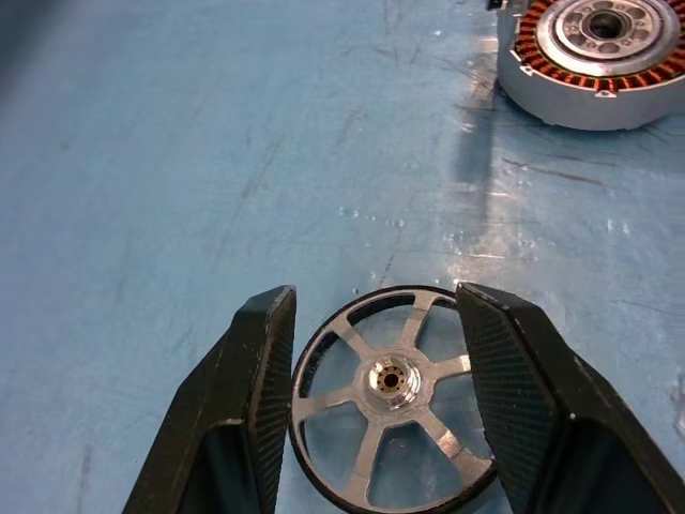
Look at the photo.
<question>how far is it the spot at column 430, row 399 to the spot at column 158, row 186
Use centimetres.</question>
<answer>19 centimetres</answer>
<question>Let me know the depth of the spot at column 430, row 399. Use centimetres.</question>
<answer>15 centimetres</answer>
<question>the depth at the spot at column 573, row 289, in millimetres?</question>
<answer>171 millimetres</answer>
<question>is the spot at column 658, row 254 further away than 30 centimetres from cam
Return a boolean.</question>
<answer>false</answer>
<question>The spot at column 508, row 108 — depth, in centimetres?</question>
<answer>22 centimetres</answer>
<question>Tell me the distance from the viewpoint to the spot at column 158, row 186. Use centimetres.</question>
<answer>24 centimetres</answer>
